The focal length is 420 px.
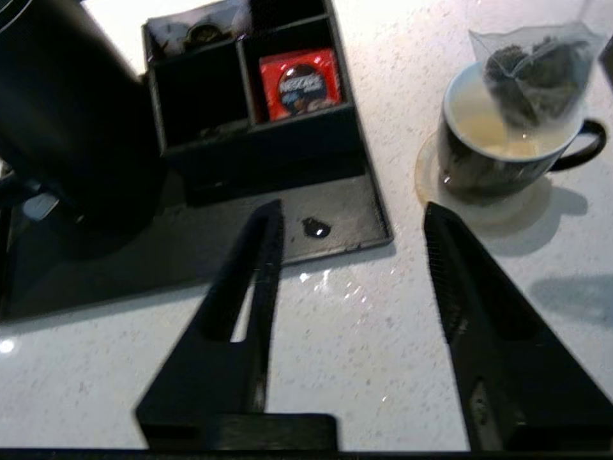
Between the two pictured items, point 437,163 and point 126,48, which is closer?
point 437,163

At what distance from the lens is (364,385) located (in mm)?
329

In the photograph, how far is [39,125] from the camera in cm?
31.5

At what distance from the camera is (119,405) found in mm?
358

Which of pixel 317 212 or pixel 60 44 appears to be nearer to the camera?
pixel 60 44

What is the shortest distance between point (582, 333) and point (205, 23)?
1.338 ft

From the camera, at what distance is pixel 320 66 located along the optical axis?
0.357m

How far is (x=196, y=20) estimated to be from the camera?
37.2cm

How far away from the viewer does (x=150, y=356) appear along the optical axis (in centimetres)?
36.8

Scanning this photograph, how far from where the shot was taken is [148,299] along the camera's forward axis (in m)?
0.387

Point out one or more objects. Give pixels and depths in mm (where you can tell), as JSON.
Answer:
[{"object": "tray", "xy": [6, 282], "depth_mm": 409}, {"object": "yellowish water", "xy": [487, 130]}]

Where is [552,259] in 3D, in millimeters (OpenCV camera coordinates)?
(206, 24, 338)

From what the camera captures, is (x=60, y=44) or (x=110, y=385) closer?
(x=60, y=44)

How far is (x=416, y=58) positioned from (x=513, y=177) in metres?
0.200

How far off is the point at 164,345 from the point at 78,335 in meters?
0.086

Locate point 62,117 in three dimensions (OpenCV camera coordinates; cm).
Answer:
(-18.4, -8.5, 31.9)

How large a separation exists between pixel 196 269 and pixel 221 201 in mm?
68

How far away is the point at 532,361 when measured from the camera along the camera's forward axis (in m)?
0.079
